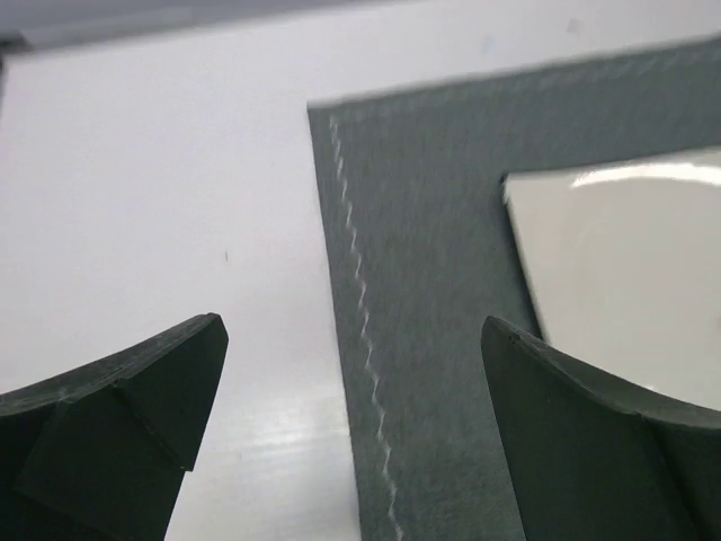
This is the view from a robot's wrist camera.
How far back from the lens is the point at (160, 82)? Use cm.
39.8
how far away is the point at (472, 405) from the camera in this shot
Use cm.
27.8
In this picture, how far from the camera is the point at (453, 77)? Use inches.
15.0
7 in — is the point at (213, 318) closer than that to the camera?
yep
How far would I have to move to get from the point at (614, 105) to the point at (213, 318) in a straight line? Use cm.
37.1
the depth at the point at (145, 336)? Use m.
0.306
